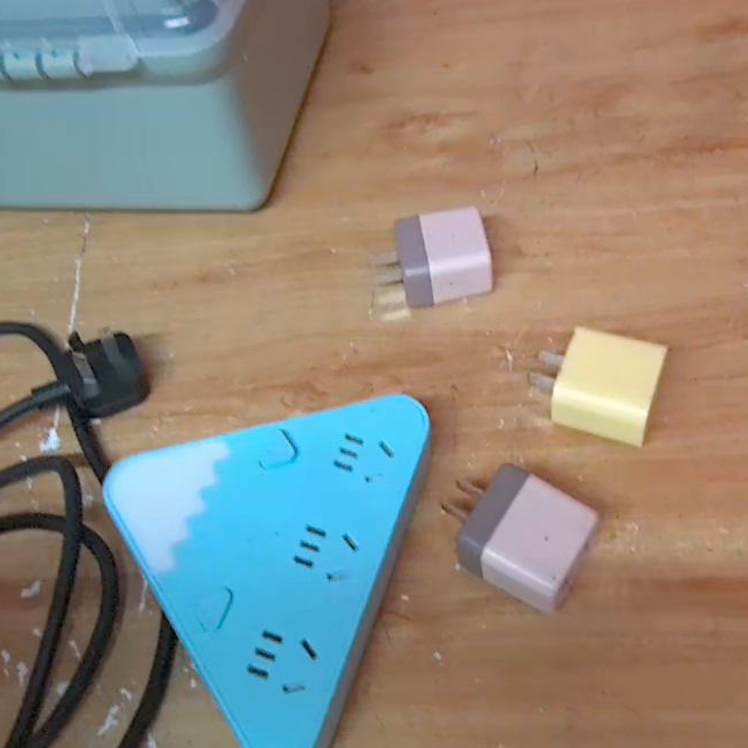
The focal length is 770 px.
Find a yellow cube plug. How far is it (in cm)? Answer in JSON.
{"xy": [606, 388], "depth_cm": 33.4}
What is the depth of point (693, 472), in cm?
33.9
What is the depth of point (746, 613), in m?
0.304
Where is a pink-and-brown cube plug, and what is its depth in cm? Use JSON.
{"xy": [530, 538], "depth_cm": 30.3}
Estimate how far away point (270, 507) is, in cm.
31.0
